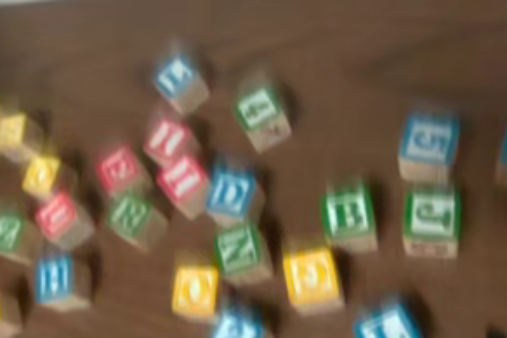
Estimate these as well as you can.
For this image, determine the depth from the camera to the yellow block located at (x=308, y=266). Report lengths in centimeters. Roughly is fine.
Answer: 35
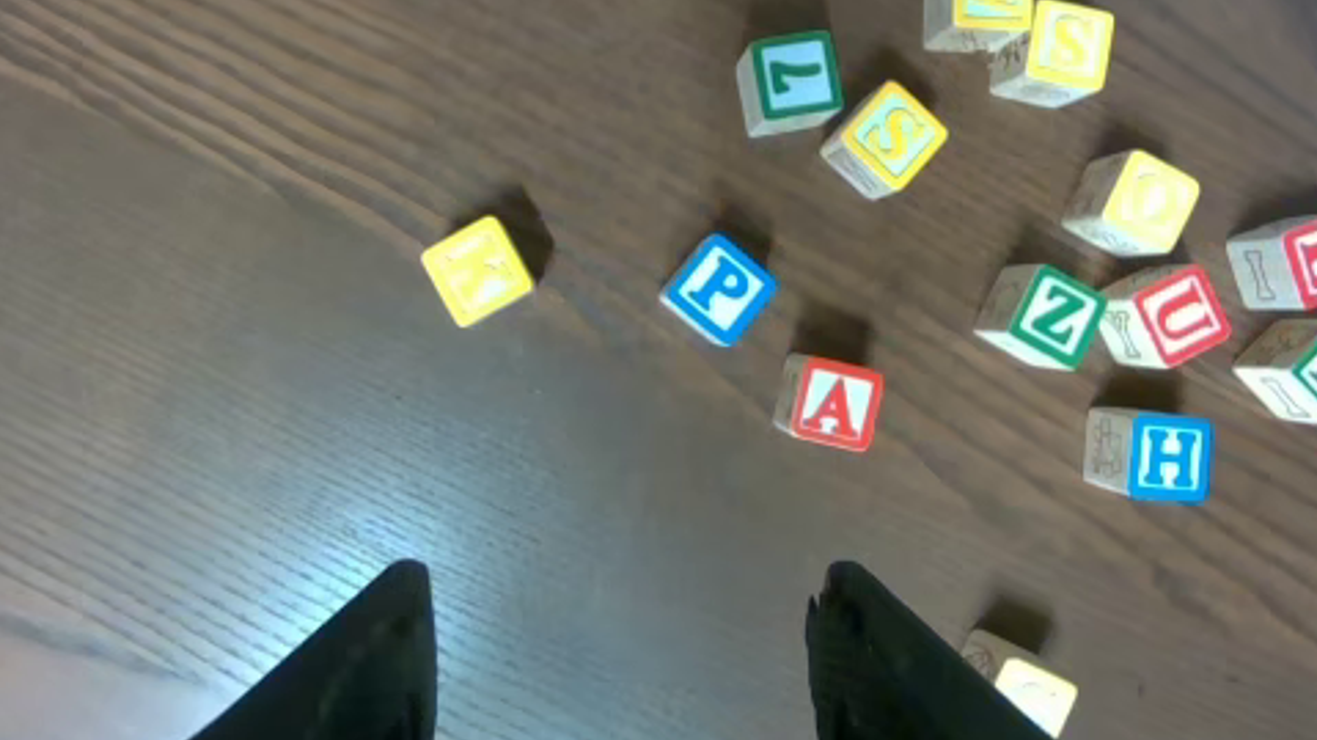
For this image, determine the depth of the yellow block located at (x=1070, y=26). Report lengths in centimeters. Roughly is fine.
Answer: 33
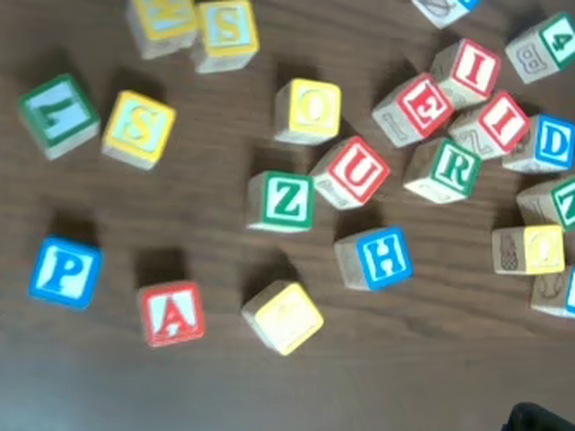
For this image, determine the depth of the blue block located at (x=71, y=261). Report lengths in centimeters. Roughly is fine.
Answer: 28
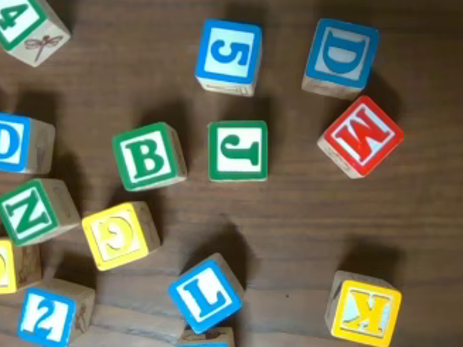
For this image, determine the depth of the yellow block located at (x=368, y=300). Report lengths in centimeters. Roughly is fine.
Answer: 23
